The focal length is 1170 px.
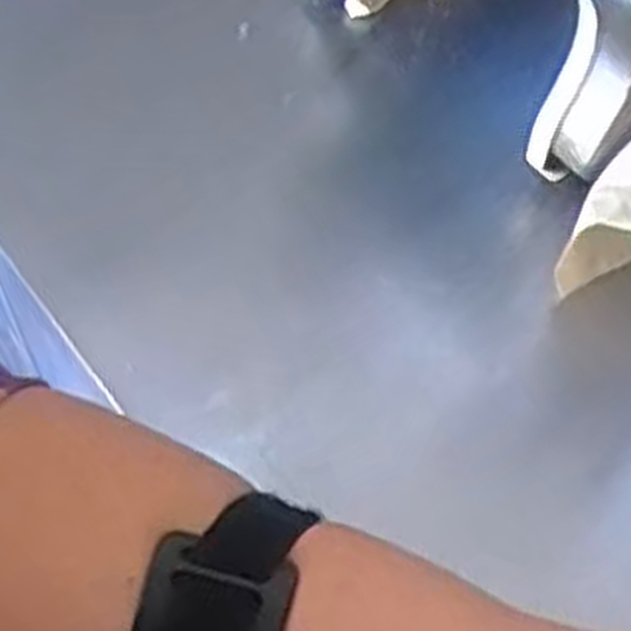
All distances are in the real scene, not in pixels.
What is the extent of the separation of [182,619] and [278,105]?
2.035 ft

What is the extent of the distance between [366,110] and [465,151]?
0.101 metres

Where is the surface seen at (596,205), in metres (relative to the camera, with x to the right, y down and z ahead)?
(0.156, -0.061, 0.647)

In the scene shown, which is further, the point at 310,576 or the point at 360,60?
the point at 360,60

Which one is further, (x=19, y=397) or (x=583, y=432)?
(x=583, y=432)

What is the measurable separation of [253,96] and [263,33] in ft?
0.311

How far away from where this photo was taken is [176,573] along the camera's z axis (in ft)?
0.960

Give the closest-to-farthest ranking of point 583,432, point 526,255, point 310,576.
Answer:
point 310,576 < point 526,255 < point 583,432

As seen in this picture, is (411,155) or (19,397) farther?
(411,155)

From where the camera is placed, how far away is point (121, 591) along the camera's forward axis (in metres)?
0.295

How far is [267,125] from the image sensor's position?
94.1cm

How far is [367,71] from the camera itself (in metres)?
0.810

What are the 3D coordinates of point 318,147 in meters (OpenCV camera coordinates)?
(0.002, -0.131, 0.903)

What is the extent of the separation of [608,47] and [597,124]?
4.7 centimetres

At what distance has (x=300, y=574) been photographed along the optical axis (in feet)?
0.971

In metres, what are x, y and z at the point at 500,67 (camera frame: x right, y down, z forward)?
(0.120, -0.161, 0.749)

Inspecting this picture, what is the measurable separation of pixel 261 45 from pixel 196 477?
0.560m

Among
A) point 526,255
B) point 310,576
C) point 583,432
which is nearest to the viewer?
point 310,576

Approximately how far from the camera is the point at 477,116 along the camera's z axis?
74.3 cm

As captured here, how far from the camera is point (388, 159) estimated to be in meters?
0.815

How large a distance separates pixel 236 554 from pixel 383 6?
1.932ft

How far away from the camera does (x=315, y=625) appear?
0.937 ft

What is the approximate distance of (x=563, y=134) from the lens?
2.200ft
